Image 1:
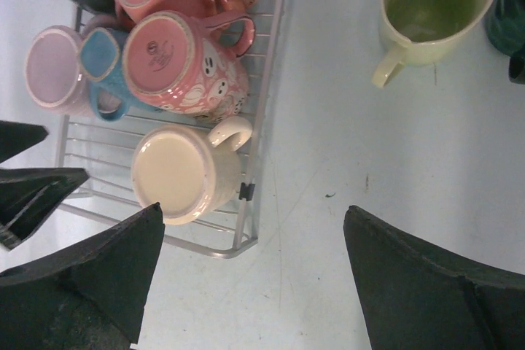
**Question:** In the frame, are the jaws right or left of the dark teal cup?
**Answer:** left

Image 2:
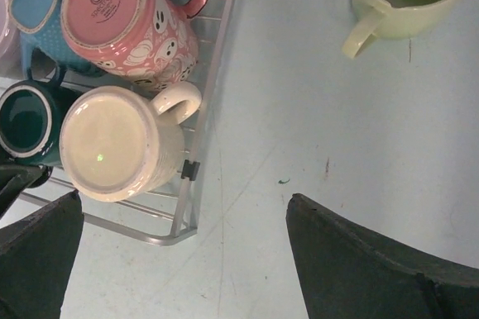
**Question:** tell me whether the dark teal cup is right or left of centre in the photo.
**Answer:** left

